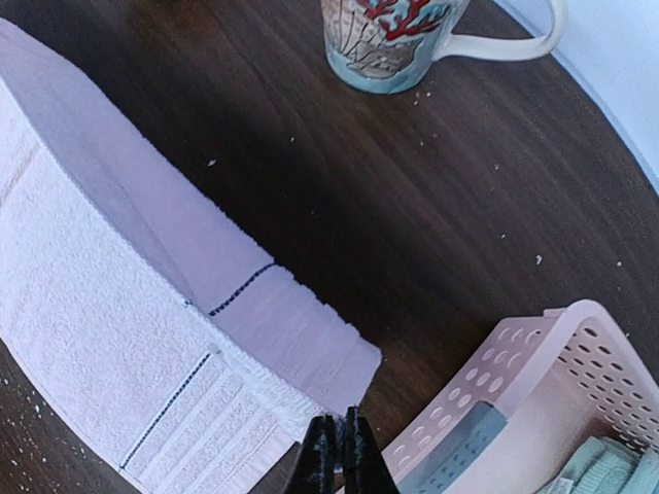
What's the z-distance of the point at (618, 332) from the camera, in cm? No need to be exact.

12 centimetres.

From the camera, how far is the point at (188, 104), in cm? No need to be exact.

The depth is 21 centimetres.

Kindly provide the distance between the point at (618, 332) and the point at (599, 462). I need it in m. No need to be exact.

Roughly 0.12 metres in a straight line.

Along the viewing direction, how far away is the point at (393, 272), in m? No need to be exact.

Maybe 0.20 metres.

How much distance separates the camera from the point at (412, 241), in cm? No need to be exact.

Its depth is about 21 centimetres.

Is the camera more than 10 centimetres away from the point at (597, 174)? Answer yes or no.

yes

